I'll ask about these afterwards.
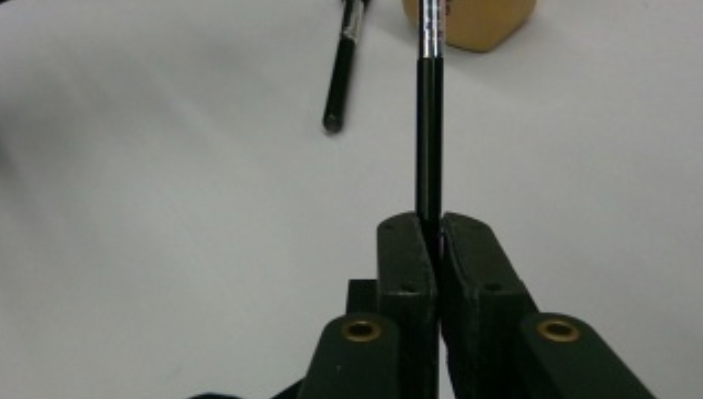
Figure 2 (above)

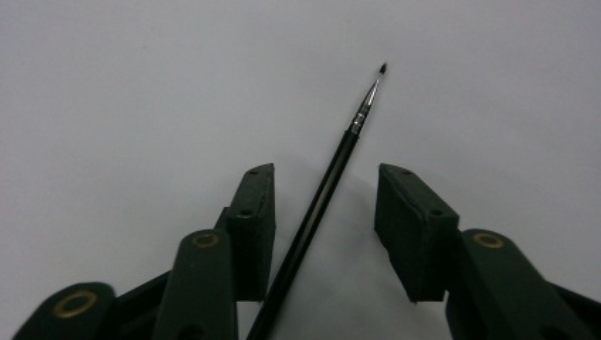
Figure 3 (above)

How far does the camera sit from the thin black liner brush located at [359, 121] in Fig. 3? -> 126 millimetres
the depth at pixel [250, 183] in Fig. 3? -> 83 millimetres
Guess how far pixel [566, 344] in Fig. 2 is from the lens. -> 64 millimetres
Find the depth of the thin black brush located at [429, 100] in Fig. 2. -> 86 millimetres
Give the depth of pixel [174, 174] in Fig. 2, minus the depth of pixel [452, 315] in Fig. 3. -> 213 millimetres
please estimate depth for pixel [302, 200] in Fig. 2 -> 252 millimetres
